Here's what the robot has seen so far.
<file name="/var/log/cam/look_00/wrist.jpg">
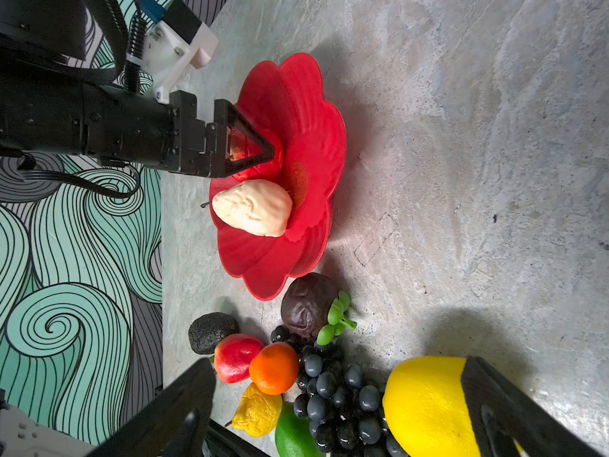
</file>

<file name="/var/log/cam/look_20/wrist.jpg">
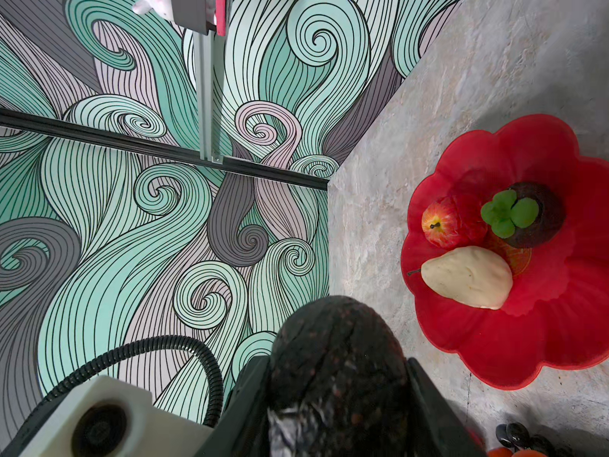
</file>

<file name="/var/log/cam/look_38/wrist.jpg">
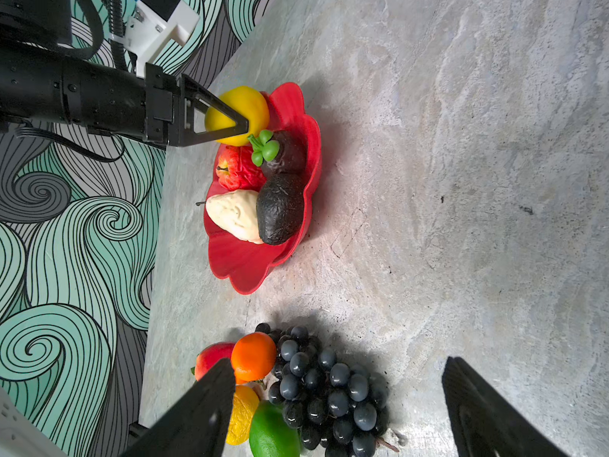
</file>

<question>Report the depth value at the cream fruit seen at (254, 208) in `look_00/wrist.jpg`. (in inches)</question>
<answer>11.6 inches</answer>
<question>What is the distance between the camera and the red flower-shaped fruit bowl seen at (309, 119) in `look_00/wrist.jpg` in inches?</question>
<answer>12.0 inches</answer>
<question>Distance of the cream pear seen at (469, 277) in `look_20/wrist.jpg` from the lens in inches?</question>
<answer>9.8 inches</answer>
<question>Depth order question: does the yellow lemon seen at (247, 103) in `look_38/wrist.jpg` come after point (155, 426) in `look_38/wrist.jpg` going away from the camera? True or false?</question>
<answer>true</answer>
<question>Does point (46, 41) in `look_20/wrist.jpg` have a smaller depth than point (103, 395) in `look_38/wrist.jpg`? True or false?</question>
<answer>true</answer>
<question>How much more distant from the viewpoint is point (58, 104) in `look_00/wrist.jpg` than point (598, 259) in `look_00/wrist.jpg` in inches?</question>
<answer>2.9 inches</answer>
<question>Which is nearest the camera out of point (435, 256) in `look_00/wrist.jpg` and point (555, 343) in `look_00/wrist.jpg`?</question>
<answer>point (555, 343) in `look_00/wrist.jpg`</answer>
